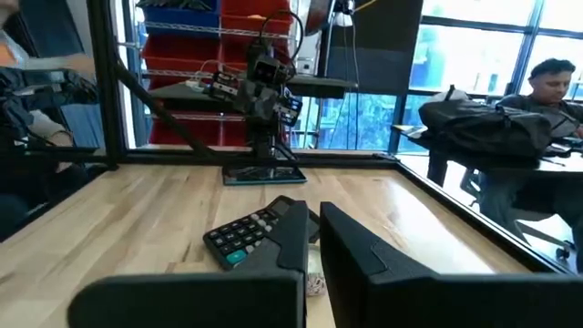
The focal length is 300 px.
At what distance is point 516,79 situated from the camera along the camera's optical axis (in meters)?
3.829

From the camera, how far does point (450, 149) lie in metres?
1.179

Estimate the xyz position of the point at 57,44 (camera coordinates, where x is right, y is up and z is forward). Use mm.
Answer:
(-1777, 913, 2204)

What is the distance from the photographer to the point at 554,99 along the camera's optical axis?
1.761 metres

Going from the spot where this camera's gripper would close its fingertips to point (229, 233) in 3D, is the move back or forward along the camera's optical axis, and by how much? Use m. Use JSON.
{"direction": "forward", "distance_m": 0.313}

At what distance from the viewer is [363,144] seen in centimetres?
392.0

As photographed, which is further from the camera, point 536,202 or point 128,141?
point 536,202

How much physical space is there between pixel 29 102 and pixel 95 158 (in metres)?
0.209

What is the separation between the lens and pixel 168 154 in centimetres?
78.0

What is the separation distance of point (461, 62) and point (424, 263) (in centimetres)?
417.3

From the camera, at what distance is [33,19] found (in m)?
2.020

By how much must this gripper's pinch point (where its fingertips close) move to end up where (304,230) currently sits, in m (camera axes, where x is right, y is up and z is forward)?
(-0.007, 0.000, -0.030)

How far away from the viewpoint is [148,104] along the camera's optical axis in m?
0.699

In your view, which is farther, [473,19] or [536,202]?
[473,19]

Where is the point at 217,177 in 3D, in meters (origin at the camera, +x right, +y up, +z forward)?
(-0.173, -0.030, 0.683)

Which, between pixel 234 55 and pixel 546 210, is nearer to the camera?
pixel 546 210

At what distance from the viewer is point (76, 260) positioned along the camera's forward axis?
37.9 centimetres

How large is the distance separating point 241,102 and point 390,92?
11.631 ft

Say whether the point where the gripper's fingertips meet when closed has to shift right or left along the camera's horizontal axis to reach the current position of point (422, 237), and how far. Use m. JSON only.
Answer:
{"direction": "right", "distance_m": 0.205}

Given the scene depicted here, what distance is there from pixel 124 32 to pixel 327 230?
2.965m

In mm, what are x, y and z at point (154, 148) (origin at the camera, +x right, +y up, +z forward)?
(-372, 42, 793)

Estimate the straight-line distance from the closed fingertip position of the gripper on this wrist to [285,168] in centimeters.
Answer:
65.1

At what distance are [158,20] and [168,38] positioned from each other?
147 millimetres

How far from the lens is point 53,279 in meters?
0.343

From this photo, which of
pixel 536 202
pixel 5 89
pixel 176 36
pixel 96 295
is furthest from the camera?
pixel 176 36

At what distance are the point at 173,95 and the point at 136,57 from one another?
170.1cm

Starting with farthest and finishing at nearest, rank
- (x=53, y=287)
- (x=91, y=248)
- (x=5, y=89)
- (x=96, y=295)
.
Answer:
1. (x=5, y=89)
2. (x=91, y=248)
3. (x=53, y=287)
4. (x=96, y=295)
